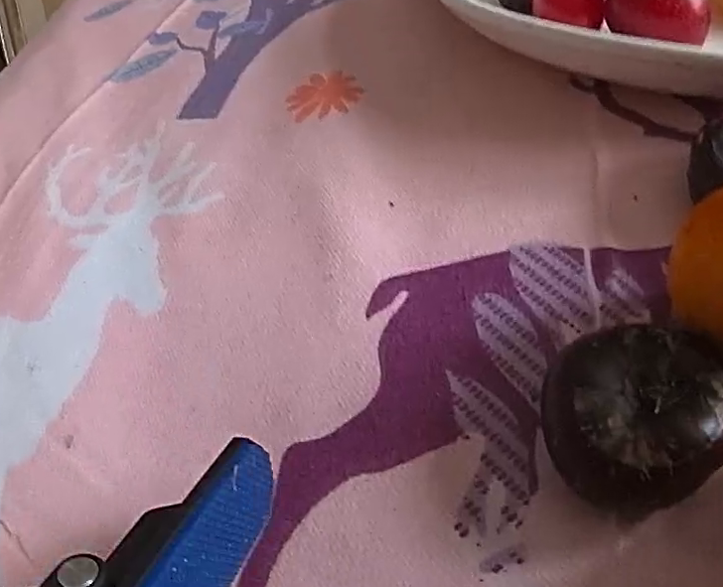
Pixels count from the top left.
Need depth of the point near (643,417) from the camera. A rough figure will do.
11 centimetres.
Which is closer to the camera if you compare the surface at (184,264) and the surface at (306,364)?
The surface at (306,364).
Depth estimate for the surface at (65,419), please. A rough figure will do.
17 centimetres.
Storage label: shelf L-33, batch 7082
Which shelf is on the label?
L-33
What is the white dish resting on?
a pink tablecloth
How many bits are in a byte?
eight
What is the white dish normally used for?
holding or serving food
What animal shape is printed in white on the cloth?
a deer with antlers
